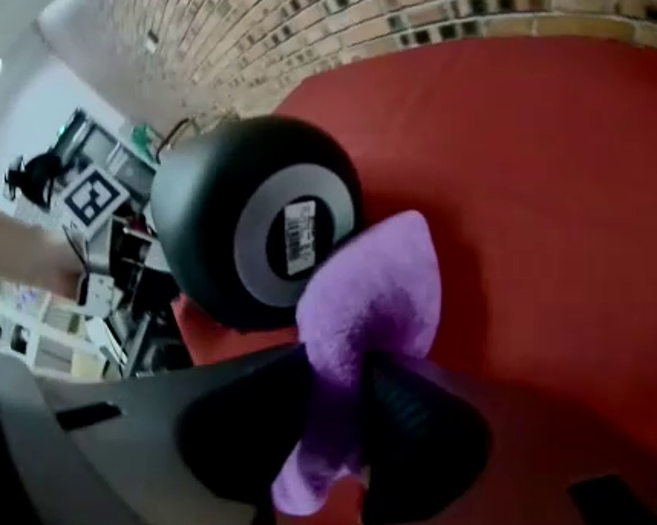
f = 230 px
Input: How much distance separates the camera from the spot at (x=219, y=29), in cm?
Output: 66.9 centimeters.
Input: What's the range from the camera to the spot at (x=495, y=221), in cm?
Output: 14.0 centimeters.
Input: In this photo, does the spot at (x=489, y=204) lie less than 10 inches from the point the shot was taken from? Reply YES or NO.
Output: YES.
